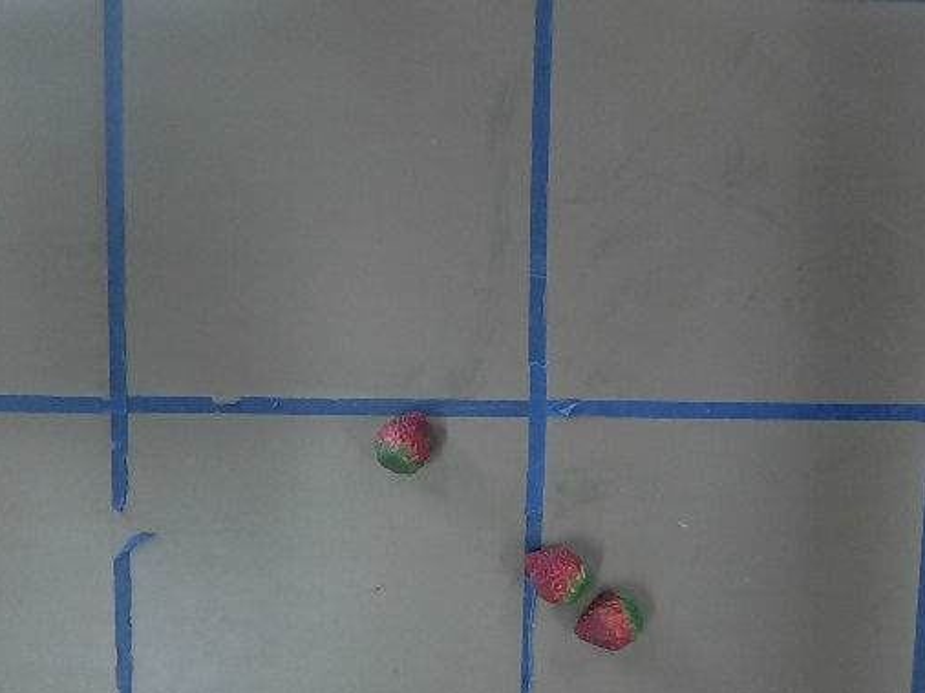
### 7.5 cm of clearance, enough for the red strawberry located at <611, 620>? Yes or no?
Yes

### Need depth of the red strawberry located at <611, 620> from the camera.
47.9 cm

